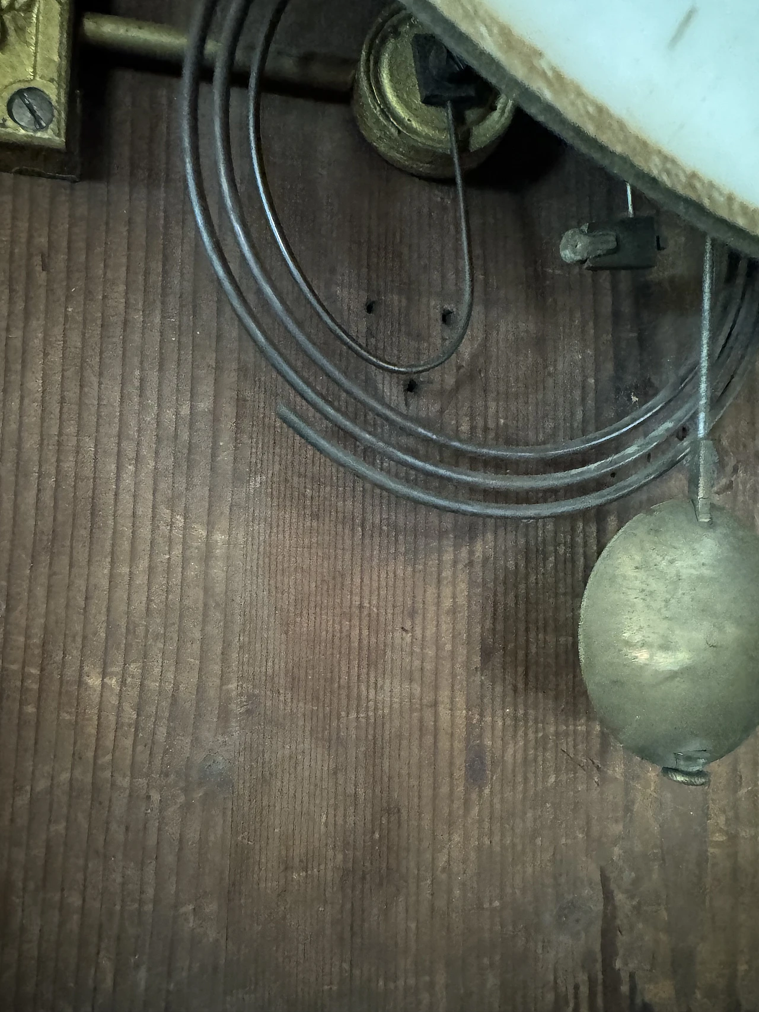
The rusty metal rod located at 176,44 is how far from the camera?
~28.8 cm.
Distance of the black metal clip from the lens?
~29.8 cm.
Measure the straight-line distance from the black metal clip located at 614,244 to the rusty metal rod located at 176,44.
~13.2 cm.
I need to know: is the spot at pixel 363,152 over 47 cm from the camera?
No.
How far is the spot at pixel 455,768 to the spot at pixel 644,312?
~14.9 cm.
